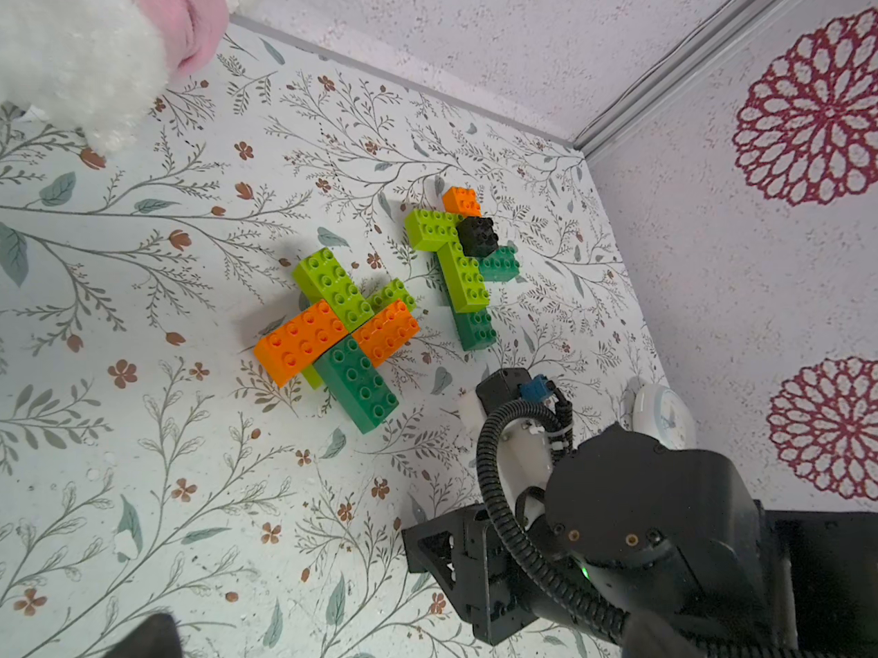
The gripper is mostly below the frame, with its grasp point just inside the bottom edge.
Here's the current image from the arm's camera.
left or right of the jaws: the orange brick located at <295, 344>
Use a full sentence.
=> With the gripper as reference, the orange brick located at <295, 344> sits to the left.
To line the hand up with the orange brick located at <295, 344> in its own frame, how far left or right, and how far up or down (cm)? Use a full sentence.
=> The alignment correction needed for the orange brick located at <295, 344> in the gripper frame is 8.1 centimeters to the left and 4.6 centimeters down.
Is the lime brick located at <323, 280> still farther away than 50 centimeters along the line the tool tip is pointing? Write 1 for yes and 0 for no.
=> 0
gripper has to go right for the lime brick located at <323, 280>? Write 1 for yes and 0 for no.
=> 0
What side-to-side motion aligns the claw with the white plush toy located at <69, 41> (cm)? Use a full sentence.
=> To be in line with the white plush toy located at <69, 41>, the fingertips should slide 18.1 centimeters to the left.
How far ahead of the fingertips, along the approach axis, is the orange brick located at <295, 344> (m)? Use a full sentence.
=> The orange brick located at <295, 344> lies ahead of the gripper tips, along the gripper axis, by 0.245 meters.
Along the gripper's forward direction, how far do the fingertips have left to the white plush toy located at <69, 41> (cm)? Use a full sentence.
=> The remaining forward travel before the fingers are even with the white plush toy located at <69, 41> is 23.6 centimeters.
